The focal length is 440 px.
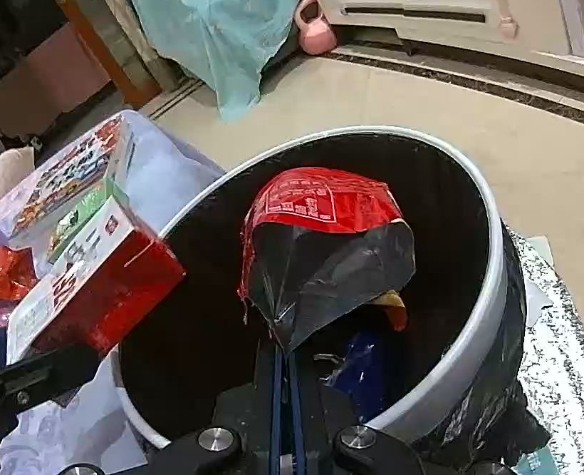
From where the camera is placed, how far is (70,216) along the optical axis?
0.375 m

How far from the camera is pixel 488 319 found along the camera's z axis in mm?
138

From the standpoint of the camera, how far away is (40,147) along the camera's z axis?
3250mm

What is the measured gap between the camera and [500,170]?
0.886 m

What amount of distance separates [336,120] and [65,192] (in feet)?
3.483

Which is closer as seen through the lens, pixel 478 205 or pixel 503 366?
pixel 503 366

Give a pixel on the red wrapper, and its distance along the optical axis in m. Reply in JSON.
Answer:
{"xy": [318, 205], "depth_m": 0.121}

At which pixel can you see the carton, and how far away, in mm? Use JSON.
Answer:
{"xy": [105, 284], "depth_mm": 160}

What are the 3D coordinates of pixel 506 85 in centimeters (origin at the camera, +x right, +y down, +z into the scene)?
(59.7, -42.1, 106.5)

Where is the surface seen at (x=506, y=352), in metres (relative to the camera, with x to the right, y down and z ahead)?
(0.078, 0.041, 0.142)

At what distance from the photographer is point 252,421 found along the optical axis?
0.090 metres

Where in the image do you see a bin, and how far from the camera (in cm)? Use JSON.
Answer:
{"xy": [496, 241], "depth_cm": 14.9}

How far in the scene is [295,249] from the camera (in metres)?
0.114

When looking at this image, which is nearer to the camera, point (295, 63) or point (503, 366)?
point (503, 366)

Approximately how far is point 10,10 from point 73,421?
12.056ft

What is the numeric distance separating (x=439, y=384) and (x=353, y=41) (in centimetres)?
185.8

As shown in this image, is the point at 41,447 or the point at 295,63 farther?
the point at 295,63

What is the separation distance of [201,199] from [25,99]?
3790 millimetres

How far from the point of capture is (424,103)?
1202 millimetres

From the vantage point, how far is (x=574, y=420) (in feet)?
1.054
